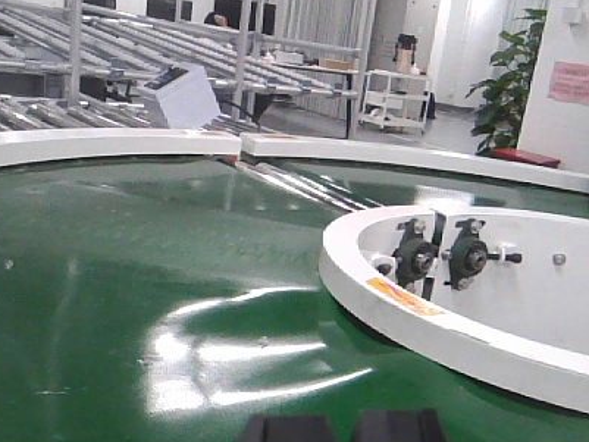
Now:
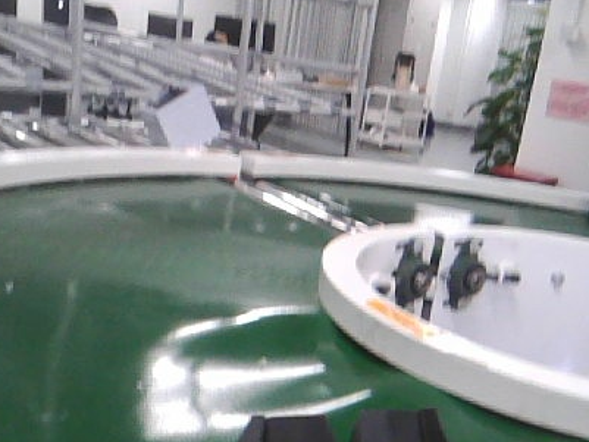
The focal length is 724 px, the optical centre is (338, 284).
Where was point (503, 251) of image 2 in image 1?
[504, 232]
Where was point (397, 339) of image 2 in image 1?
[398, 318]
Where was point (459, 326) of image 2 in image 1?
[460, 305]
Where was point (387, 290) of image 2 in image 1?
[388, 269]
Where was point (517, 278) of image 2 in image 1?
[519, 257]
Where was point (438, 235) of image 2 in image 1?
[439, 216]
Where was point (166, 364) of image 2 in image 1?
[167, 341]
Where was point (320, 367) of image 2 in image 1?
[322, 345]
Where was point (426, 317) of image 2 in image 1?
[427, 296]
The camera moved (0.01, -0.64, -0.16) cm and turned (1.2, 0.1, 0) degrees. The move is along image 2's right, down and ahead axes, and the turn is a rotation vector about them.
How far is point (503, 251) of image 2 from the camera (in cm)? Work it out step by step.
Match in image 1: (504, 232)
Lens distortion: small
With the camera's turn undone = (504, 232) rotated by (-1.2, -0.1, 0) degrees = (502, 247)
Shift in y = 247 - 251 = -4 px, too small to triangulate
Estimated depth ≈ 106.0 cm
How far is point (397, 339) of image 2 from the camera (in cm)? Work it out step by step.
Match in image 1: (398, 318)
Lens distortion: small
With the camera's turn undone = (398, 318) rotated by (-1.2, -0.1, 0) degrees = (397, 333)
Shift in y = 333 - 339 = -6 px, too small to triangulate
Estimated depth ≈ 61.0 cm
